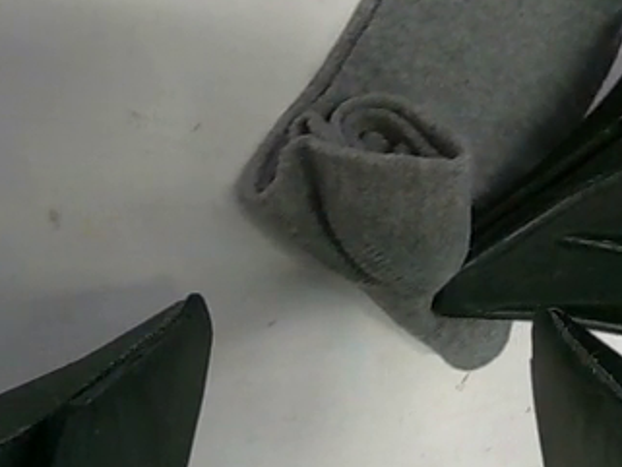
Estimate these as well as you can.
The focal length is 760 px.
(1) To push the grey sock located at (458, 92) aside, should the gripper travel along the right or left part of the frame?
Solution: Right.
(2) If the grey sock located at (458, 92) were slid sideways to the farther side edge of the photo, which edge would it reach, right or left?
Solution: Left.
